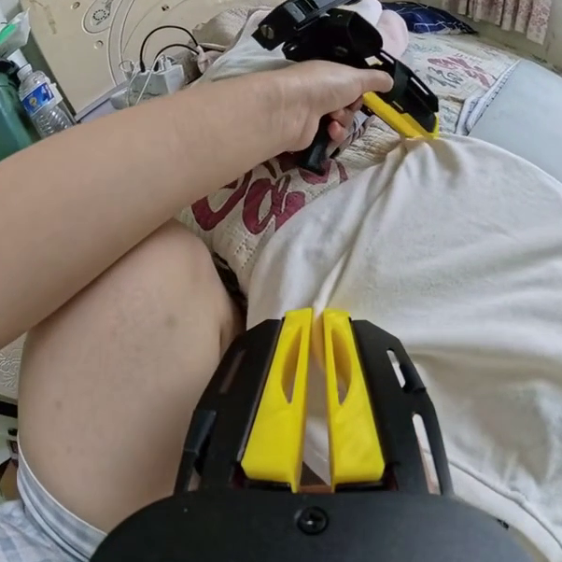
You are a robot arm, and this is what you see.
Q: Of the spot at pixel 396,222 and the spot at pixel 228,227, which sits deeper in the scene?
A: spot at pixel 228,227
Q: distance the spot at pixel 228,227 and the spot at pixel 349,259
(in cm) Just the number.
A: 14.4
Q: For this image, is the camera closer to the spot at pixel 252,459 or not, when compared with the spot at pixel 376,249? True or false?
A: True
